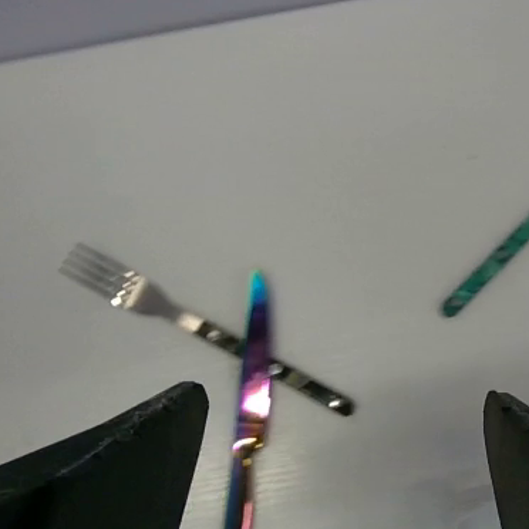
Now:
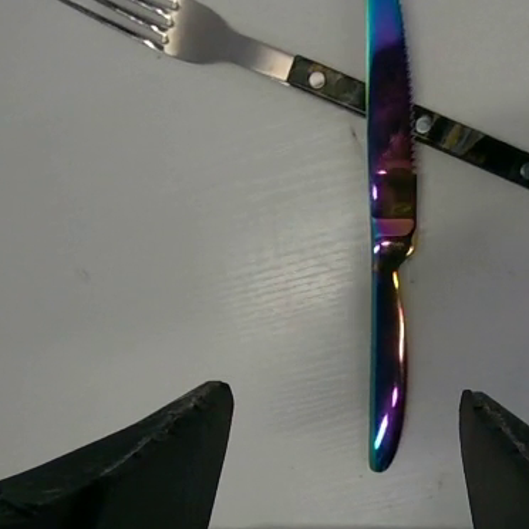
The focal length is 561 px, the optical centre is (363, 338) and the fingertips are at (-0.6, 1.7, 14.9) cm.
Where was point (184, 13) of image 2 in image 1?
[141, 286]
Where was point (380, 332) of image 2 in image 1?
[234, 499]
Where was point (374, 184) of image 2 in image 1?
[241, 400]
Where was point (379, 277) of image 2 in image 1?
[237, 461]
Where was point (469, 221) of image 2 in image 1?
[300, 430]
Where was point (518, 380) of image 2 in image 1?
out of view
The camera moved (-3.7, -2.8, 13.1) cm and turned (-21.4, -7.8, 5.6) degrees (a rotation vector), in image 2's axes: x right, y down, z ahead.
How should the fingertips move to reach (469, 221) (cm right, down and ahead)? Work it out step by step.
In image 1: (300, 430)
Lens distortion: small
Without the rotation = (300, 430) rotated by (21.4, 7.8, -5.6) degrees = (376, 220)
Shift in x = 376 - 469 = -93 px
Pixels from centre = 376 - 363 = 13 px
Depth = (focal length · move right - pixels from centre · move ahead) / shift = (561 · (-3.7) - 13 · 13.1) / (-93) = (-2075.7 - 170.3) / (-93) = -2246 / (-93) = 24.2 cm
Right of the camera = (x - centre x) · depth / focal length = (469 - 363) · 24.2 / 561 = 4.6 cm
Down from the camera = (y - centre y) · depth / focal length = (221 - 338) · 24.2 / 561 = -5.0 cm
From the fingertips = (right, down, depth) - fingertips = (4.6, -5.0, 24.2) - (-0.6, 1.7, 14.9) = (5.2, -6.7, 9.3) cm
Between the fingers? no
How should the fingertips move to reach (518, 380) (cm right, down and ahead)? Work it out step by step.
In image 1: out of view, so can't triangulate
Depth ≈ 24.7 cm
Right of the camera = (x - centre x) · depth / focal length = (518 - 363) · 24.7 / 561 = 6.8 cm
Down from the camera = (y - centre y) · depth / focal length = (380 - 338) · 24.7 / 561 = 1.8 cm
From the fingertips = (right, down, depth) - fingertips = (6.8, 1.8, 24.7) - (-0.6, 1.7, 14.9) = (7.4, 0.1, 9.8) cm
Between the fingers? no
